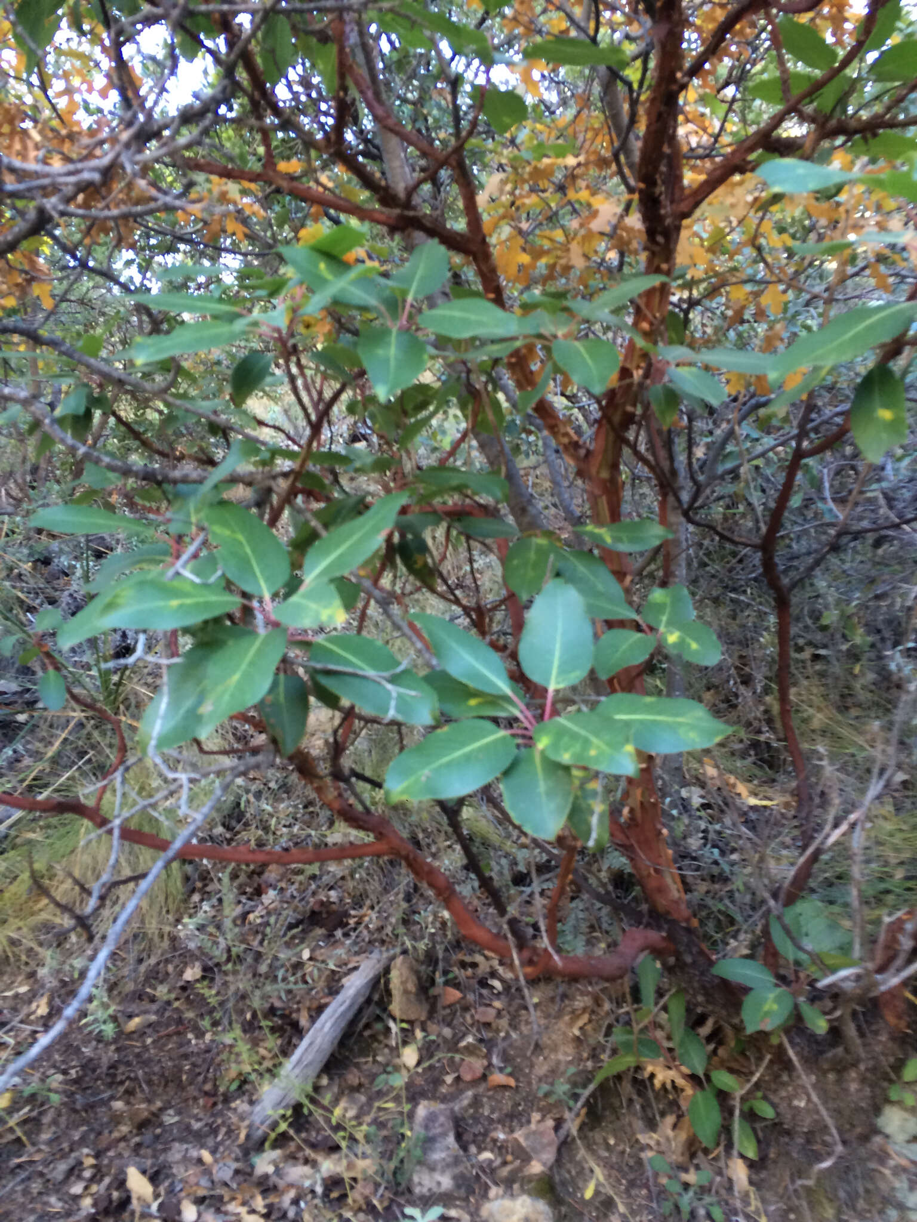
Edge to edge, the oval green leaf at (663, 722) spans 3.7 centimetres.
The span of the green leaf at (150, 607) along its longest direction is 10.5 centimetres.
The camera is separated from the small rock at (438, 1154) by 104.9 centimetres.
